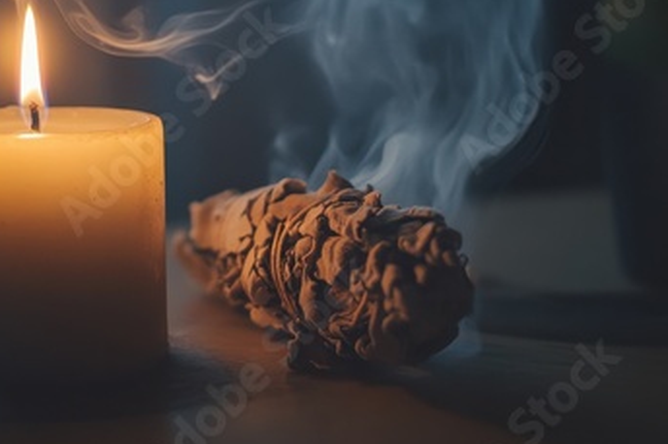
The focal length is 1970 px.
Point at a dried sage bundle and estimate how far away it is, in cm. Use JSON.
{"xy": [333, 272], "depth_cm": 53.1}
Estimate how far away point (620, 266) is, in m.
0.680
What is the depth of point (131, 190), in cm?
54.8
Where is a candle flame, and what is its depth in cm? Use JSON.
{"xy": [32, 74], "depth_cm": 56.6}
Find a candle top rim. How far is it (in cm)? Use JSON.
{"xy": [20, 126], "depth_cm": 57.2}
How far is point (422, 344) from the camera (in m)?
0.519
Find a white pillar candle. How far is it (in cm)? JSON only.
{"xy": [37, 243], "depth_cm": 53.6}
